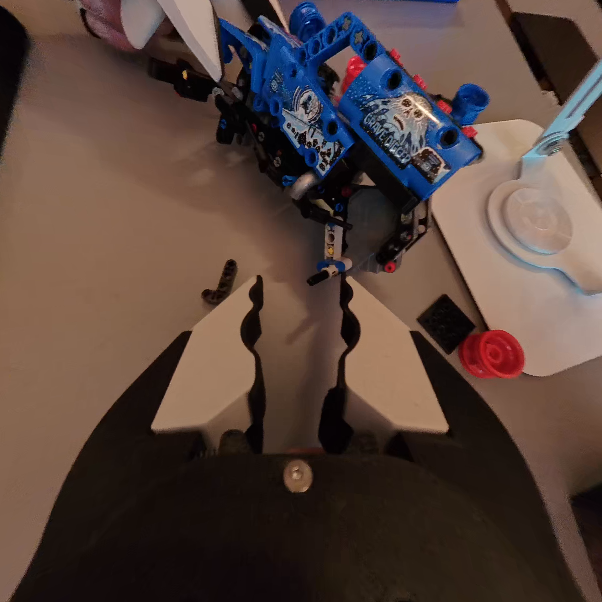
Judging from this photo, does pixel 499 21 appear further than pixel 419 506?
Yes

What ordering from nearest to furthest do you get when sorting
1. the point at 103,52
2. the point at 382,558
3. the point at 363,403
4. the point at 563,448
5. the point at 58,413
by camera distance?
the point at 382,558 < the point at 363,403 < the point at 58,413 < the point at 563,448 < the point at 103,52

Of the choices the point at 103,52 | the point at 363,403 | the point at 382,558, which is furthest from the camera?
the point at 103,52

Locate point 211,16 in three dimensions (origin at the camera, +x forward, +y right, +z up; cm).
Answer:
(12.3, -4.4, 13.9)

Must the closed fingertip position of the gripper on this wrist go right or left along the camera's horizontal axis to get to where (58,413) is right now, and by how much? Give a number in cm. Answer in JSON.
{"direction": "left", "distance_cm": 13.3}

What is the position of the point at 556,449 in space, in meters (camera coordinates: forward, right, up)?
(0.168, 0.170, -0.099)

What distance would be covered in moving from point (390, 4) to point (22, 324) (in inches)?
18.53

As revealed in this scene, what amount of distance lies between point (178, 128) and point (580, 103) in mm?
311

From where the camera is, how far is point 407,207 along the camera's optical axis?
112 mm

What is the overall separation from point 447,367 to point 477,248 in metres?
0.171

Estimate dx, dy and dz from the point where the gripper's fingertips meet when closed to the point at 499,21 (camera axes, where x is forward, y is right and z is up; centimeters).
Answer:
(16.2, 24.7, 33.3)

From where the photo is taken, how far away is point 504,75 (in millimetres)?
283

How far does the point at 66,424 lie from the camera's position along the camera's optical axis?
13.7 cm

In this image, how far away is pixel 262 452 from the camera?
0.477 ft

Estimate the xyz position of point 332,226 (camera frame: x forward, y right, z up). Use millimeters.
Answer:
(150, 18, 44)

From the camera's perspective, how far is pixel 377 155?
0.366 ft

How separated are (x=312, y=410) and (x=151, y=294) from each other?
4.97 inches

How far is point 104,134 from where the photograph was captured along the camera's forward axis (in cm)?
19.3

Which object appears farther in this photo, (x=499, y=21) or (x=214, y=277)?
(x=499, y=21)

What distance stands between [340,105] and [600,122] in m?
0.376

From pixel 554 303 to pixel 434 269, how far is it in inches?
3.87

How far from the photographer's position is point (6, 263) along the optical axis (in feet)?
0.514

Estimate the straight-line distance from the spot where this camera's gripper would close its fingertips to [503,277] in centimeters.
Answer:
16.6

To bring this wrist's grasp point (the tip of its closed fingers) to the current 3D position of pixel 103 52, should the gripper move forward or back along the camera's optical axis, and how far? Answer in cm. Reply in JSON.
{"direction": "forward", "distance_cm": 6.4}

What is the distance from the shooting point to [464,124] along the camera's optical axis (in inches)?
9.65

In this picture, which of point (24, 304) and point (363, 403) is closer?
point (363, 403)

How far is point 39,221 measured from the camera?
167 millimetres
